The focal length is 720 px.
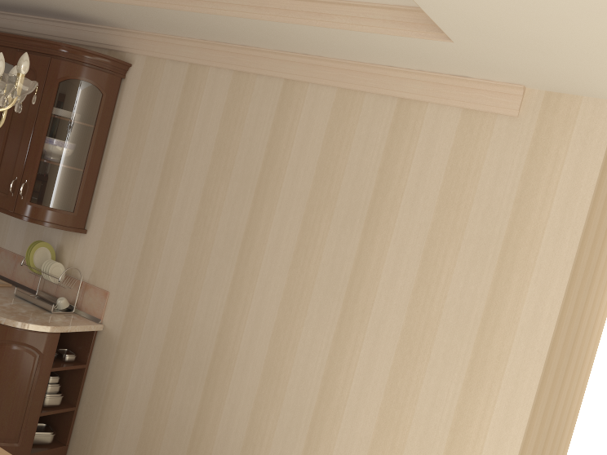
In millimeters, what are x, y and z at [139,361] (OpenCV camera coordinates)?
(-899, 734, 3914)

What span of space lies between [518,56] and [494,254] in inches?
33.7

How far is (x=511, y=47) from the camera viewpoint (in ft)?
8.26

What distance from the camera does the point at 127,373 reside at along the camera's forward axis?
3.94m

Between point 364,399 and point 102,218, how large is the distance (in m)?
1.86

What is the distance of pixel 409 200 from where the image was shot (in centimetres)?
327

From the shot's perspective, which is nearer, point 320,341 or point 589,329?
point 320,341

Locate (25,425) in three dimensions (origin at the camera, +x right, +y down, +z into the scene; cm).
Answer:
(-146, 104, 374)

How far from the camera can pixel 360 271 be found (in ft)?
11.0

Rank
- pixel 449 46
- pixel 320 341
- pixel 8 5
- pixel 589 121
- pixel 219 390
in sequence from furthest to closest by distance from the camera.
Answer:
pixel 8 5 > pixel 219 390 > pixel 320 341 > pixel 589 121 > pixel 449 46

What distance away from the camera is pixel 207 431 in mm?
3668

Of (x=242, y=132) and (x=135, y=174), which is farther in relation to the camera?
(x=135, y=174)

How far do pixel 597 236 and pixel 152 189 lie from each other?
2.26 metres

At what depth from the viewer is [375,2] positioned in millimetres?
2746

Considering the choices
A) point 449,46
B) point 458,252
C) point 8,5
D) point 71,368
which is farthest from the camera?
point 8,5

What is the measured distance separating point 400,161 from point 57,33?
7.97ft

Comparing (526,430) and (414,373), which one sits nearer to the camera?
(526,430)

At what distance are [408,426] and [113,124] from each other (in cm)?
235

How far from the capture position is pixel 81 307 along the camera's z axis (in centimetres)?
414

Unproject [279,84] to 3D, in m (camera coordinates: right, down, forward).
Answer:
(-0.12, -0.72, 3.64)

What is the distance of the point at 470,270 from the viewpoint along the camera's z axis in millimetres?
3119

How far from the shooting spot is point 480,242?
3.11 meters

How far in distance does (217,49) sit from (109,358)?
1.81 m
